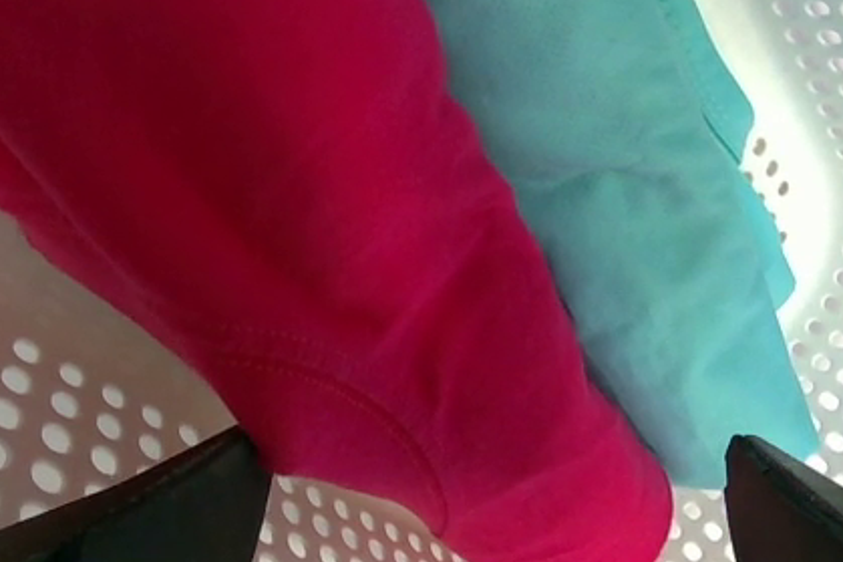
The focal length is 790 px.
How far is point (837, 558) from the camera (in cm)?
9.6
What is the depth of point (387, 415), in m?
0.168
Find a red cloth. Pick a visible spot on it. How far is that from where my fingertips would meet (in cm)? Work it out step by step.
Where the fingertips would meet: at (496, 447), depth ~ 14.9 cm
Red cloth: at (180, 65), depth ~ 11.3 cm
Ahead = object depth - fingertip depth = 11.3 - 14.9 = -3.6 cm
Right of the fingertips ~ -4.5 cm
Down from the fingertips ~ -5.9 cm
Distance = sqrt(ahead**2 + right**2 + down**2) = sqrt((-3.6)**2 + (-4.5)**2 + (-5.9)**2) = 8.2 cm
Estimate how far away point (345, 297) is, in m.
0.149
